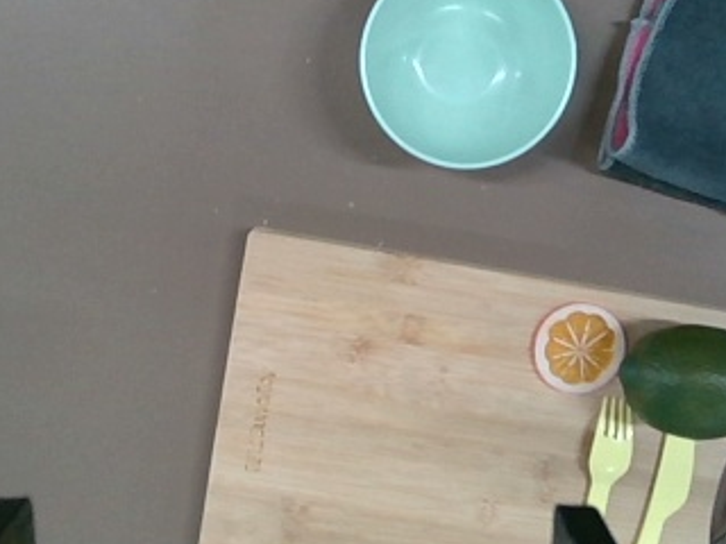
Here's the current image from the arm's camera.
Q: To get to the orange slice at column 577, row 347 in this view, which way must the cutting board at column 395, row 456 slide, left or right? Return JSON.
A: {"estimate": "right"}
Q: Down or up: in the picture, where is the orange slice at column 577, row 347 compared with the cutting board at column 395, row 456? Return JSON.
A: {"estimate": "up"}
Q: So the gripper opens to 10 centimeters. Is the orange slice at column 577, row 347 too wide for it? Return JSON.
A: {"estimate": false}
